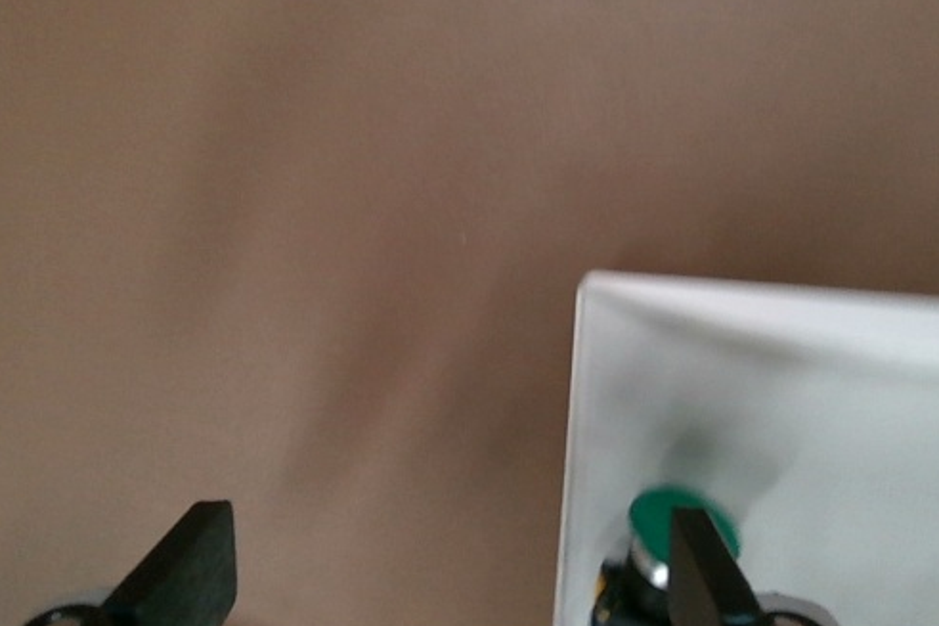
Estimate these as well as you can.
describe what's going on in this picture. a gripper with two dark fingers is over a plain brown surface with soft shadows on it. on the right there's part of a white tray or box, and a small object with a green top sits by the right finger.
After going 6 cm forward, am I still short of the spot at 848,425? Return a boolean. true
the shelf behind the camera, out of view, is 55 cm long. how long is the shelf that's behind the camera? the shelf is 55 cm long.
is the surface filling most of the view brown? yes, it's a plain brown surface.
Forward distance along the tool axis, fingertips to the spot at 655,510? 8.5 cm
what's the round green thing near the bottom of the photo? it looks like the flat green top of a small object with a shiny silver band and a dark body, maybe a button or a cap.
